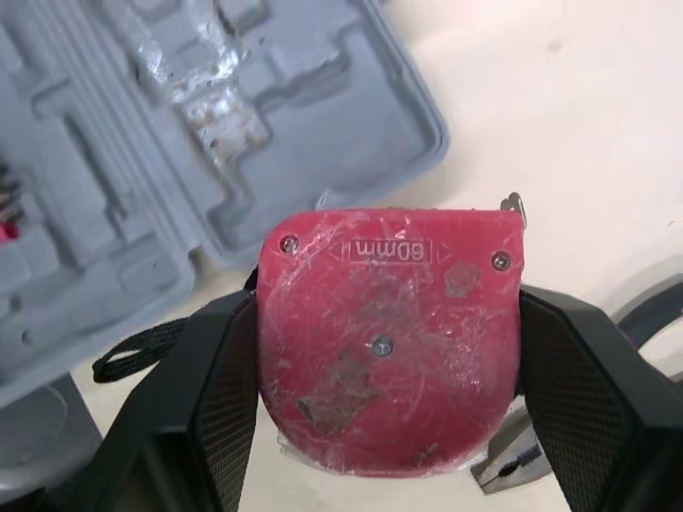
Question: What depth would a depth sensor at the camera report for the point at (74, 49) (inches)?
Answer: Approximately 7.5 inches.

Question: How far back from the lens is the red tape measure near (391, 337) (inches)?
Answer: Approximately 3.5 inches.

Question: Which lies at a shorter distance from the camera: the point at (17, 494) or the point at (578, 249)?
Answer: The point at (578, 249).

Question: Distance of the point at (17, 494) relative to the red tape measure near (391, 337) (inches)?
Answer: Approximately 12.0 inches.

Question: Guess how far the point at (275, 78) is from the lens. (in inches)
Answer: Approximately 7.7 inches.

Question: What is the distance between the camera and the point at (138, 287) (inches)?
Answer: Approximately 7.6 inches.

Question: How far is the point at (168, 28) from where the picture was taken (inches)?
Answer: Approximately 7.8 inches.

Question: Work out how far the point at (578, 249) is from the point at (74, 49). (in inches)
Answer: Approximately 10.1 inches.

